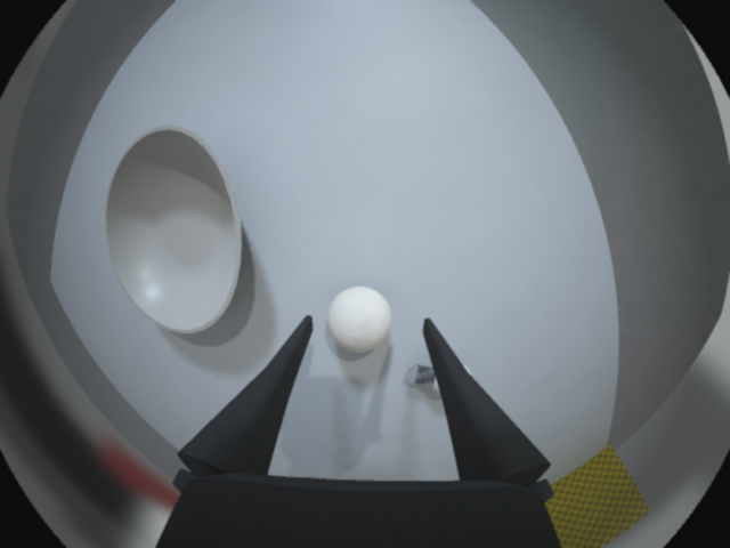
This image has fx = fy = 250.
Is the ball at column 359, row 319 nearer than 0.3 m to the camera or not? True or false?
True.
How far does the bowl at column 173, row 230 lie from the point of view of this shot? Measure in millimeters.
~165 mm.
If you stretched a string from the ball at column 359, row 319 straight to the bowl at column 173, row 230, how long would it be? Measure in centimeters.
~16.9 cm.
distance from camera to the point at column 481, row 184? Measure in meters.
~0.151 m.
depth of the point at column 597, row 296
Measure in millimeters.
~174 mm.
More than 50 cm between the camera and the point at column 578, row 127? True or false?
True.
